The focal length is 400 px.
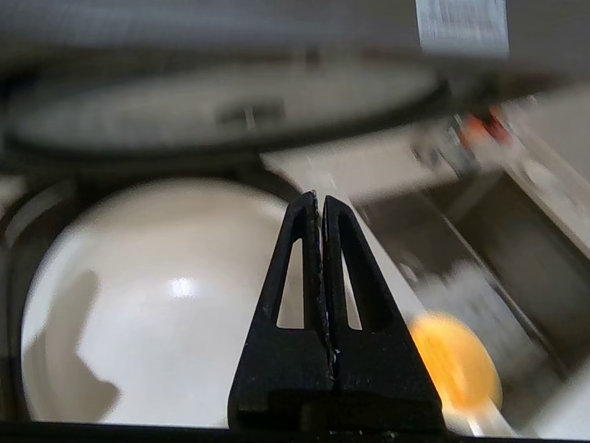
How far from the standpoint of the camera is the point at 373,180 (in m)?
0.770

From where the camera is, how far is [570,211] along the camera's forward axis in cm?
84.5

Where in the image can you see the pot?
(158, 295)

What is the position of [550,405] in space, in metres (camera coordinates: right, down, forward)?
(0.359, 0.258, 0.564)

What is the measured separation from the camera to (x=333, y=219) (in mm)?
110

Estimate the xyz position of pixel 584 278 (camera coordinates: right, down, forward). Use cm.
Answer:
(58.8, 11.6, 82.6)

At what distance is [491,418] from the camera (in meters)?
0.498

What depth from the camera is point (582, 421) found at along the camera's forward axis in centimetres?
56.2

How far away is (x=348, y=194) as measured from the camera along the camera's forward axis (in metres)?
0.715

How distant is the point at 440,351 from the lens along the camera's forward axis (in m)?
0.530

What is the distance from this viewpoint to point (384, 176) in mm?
790
